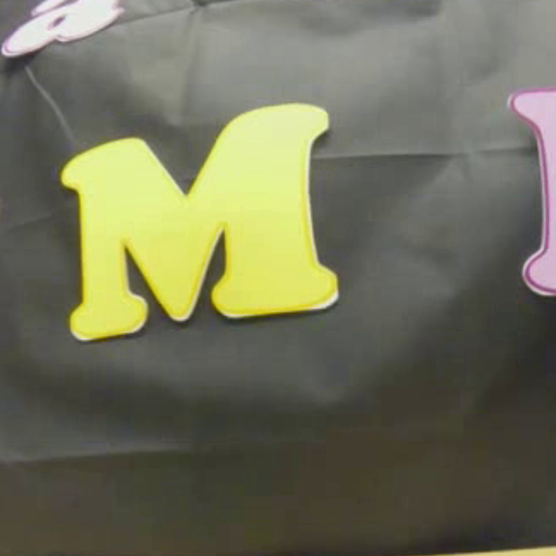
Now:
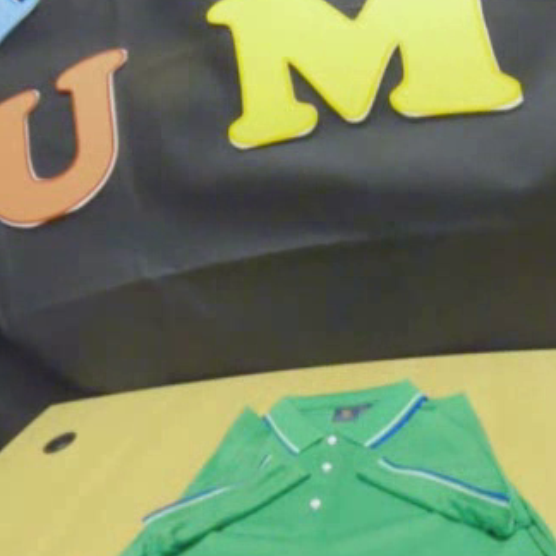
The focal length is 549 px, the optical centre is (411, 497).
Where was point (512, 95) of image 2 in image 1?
[328, 291]
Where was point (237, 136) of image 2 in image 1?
[77, 326]
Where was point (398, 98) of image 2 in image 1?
[220, 295]
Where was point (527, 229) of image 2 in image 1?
[340, 438]
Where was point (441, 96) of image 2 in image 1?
[260, 295]
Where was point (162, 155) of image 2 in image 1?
[16, 333]
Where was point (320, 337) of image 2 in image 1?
[152, 534]
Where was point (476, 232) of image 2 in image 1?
[290, 442]
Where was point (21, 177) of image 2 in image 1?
out of view
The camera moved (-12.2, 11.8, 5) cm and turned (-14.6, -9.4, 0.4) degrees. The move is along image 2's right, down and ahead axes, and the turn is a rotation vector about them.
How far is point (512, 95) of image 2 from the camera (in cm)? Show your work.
Match in image 1: (328, 291)
Lens distortion: too large to triangulate
Depth ≈ 46.4 cm
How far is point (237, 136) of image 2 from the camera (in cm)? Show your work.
Match in image 1: (77, 326)
Lens distortion: too large to triangulate
Depth ≈ 52.2 cm
